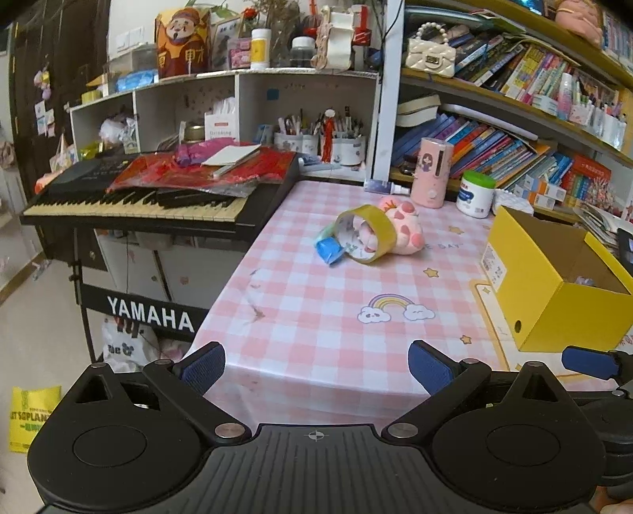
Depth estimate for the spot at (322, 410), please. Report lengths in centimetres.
29.8 centimetres
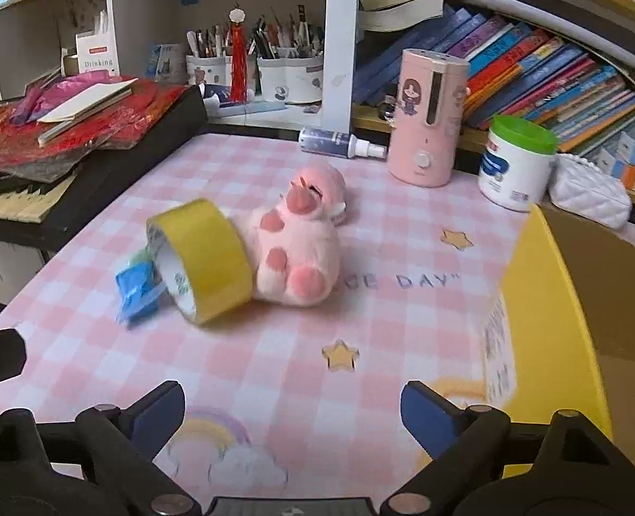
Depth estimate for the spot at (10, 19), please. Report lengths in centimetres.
62.8 centimetres
